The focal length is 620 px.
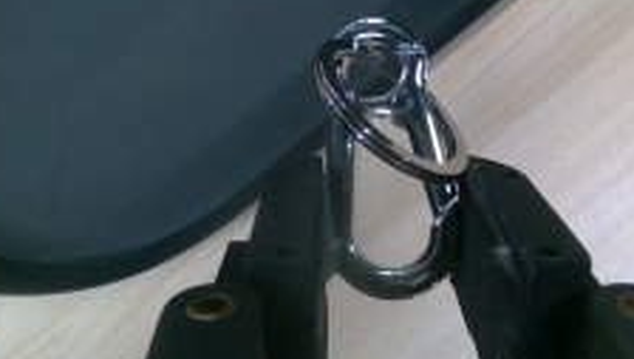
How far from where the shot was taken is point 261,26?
184 millimetres

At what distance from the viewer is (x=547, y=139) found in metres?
0.200

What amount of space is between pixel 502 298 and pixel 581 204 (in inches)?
5.45

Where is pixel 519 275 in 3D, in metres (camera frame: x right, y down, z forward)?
(0.026, 0.012, 0.077)

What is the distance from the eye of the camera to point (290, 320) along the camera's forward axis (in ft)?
0.251

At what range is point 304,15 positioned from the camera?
0.185 m

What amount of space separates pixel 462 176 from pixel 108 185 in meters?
0.121

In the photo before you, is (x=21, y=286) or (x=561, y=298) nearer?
(x=561, y=298)

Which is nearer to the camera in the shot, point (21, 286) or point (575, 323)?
point (575, 323)

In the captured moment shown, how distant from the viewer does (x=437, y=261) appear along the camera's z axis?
102mm

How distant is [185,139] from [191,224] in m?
0.026

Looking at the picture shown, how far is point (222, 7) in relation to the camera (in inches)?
7.19

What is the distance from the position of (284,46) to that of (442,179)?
0.322 ft

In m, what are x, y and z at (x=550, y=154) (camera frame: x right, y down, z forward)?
(0.077, -0.008, 0.200)

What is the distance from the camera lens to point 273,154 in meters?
0.190

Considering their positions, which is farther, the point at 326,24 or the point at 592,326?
the point at 326,24

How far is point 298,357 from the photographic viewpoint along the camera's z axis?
77 mm

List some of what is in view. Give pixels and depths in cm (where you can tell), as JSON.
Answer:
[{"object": "split ring", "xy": [386, 97]}, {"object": "small silver clip", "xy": [386, 202], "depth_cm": 19.6}]
